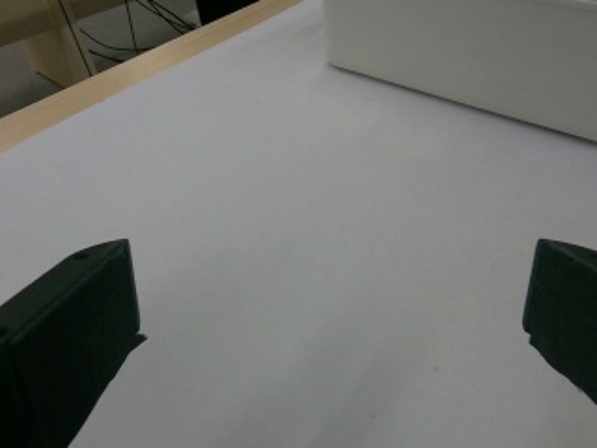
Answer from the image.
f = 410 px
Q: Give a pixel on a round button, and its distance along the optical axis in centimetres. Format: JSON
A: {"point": null, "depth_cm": null}
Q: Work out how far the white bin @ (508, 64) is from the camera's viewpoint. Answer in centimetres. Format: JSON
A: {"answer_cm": 30.4}
